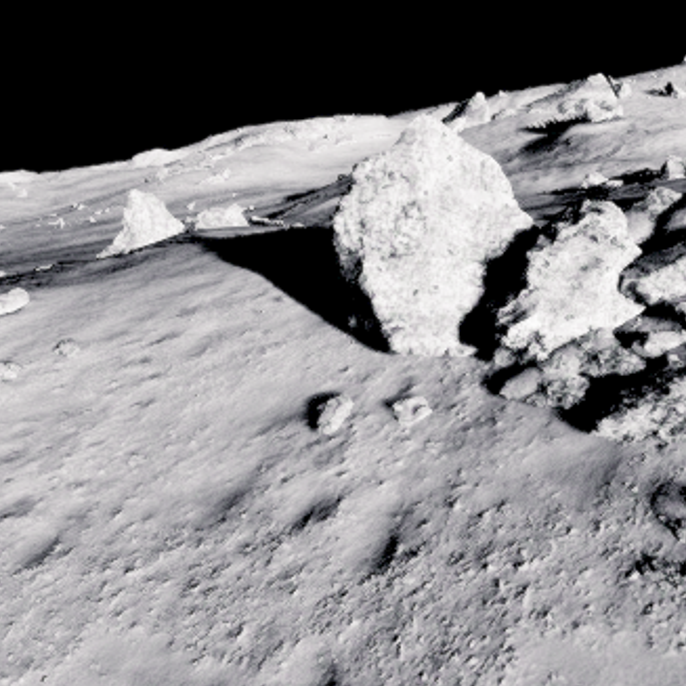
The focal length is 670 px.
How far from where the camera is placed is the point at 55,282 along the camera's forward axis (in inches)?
676

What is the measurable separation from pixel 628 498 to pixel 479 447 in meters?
1.75

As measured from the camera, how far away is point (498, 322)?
9.00m

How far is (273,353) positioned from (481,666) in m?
6.27

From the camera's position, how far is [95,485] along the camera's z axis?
30.1 ft

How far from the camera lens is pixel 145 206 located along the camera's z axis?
109ft

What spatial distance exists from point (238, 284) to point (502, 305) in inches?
249

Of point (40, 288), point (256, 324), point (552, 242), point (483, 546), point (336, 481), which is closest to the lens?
point (483, 546)

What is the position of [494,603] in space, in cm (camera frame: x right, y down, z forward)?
(128, 215, 609)

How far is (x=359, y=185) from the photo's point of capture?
1097cm

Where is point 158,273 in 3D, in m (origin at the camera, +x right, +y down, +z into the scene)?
(-4.41, -1.72, 15.91)

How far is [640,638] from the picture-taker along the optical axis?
5.39 meters

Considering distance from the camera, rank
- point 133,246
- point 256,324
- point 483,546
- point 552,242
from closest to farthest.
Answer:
point 483,546, point 552,242, point 256,324, point 133,246

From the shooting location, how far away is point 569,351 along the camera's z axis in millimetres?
8655

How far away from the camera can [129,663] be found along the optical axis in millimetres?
6659

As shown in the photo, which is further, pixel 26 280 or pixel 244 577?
pixel 26 280

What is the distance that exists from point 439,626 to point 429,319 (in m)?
4.65

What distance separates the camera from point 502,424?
8.09 m

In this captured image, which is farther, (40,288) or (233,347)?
(40,288)

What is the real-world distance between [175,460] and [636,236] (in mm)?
7656

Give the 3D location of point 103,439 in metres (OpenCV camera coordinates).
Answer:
(-3.47, 1.33, 10.02)

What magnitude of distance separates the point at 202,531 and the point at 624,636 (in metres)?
4.45

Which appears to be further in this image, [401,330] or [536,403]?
[401,330]
